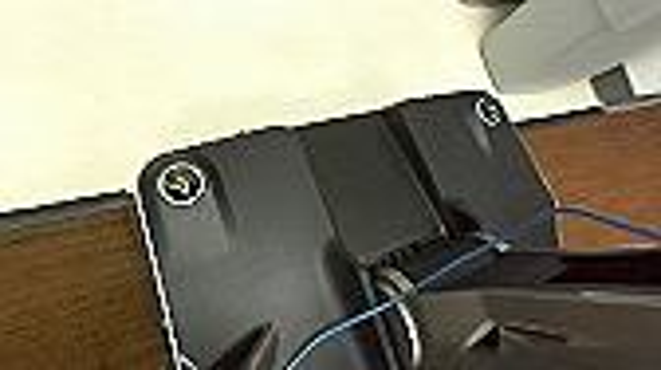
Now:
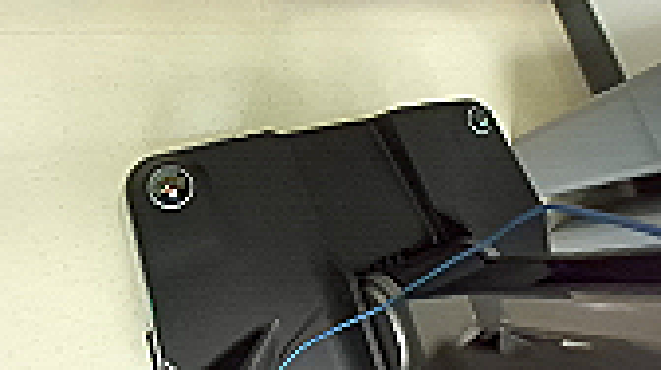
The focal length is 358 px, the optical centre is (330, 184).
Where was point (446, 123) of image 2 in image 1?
[455, 116]
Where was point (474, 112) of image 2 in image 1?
[481, 104]
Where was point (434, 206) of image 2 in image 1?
[442, 197]
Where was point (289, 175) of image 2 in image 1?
[297, 169]
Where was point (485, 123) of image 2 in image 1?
[493, 114]
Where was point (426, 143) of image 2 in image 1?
[435, 135]
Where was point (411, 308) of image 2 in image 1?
[422, 305]
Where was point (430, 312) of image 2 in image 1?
[442, 309]
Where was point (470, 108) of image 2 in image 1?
[477, 100]
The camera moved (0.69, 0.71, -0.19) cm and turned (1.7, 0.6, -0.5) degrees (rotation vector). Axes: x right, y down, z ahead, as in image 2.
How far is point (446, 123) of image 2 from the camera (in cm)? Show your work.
In image 1: (455, 116)
Lens distortion: small
Corrected for the turn = (455, 116) rotated by (-1.7, -0.6, 0.5) degrees = (451, 128)
Shift in x = 451 − 446 = 5 px, too small to triangulate
Estimated depth ≈ 63.3 cm
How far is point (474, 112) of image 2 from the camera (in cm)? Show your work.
In image 1: (481, 104)
Lens distortion: small
Corrected for the turn = (481, 104) rotated by (-1.7, -0.6, 0.5) degrees = (476, 117)
Shift in y = 117 − 112 = 5 px, too small to triangulate
Estimated depth ≈ 65.4 cm
